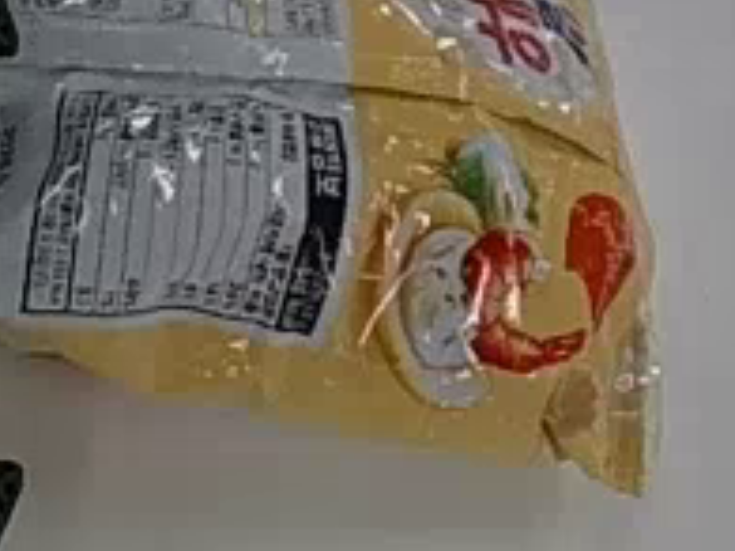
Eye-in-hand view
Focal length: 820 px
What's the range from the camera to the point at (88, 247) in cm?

16.6

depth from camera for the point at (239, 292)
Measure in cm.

17.6

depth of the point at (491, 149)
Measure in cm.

20.6

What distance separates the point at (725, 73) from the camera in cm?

36.5

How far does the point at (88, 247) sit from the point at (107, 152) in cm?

2.2

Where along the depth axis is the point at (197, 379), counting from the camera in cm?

18.0

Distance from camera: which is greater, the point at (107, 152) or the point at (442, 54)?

point at (442, 54)

